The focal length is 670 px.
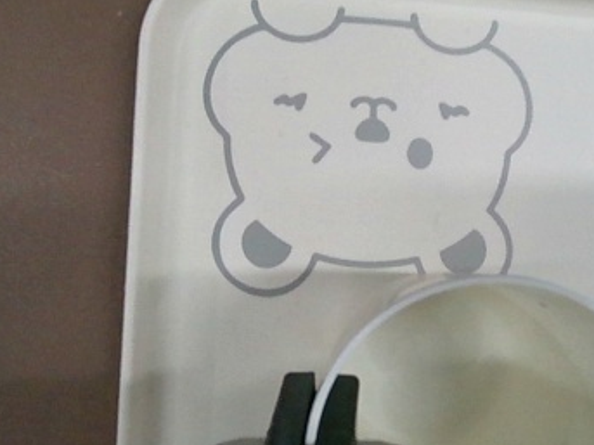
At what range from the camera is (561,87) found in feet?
0.69

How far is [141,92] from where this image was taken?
0.19 metres

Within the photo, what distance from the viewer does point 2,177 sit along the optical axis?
206 millimetres

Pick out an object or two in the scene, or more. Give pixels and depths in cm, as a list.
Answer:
- cup (510,437): 20.3 cm
- tray (184,281): 20.6 cm

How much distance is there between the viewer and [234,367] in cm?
20.7

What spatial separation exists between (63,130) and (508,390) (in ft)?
0.51

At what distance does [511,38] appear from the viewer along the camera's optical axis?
20.9cm

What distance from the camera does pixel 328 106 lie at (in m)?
0.21

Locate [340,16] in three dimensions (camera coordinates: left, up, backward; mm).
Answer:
(-14, 64, -205)

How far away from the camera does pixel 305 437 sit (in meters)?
0.14

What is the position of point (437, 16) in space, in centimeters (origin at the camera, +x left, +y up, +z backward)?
(-4.5, 6.6, -20.7)

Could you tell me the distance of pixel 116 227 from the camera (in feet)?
0.68

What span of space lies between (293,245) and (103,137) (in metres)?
0.07

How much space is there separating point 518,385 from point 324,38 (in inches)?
4.82
